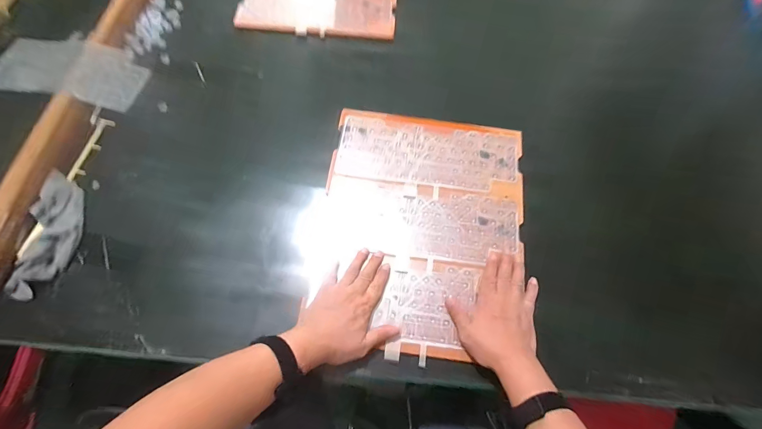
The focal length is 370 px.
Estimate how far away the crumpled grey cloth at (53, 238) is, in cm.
55.9
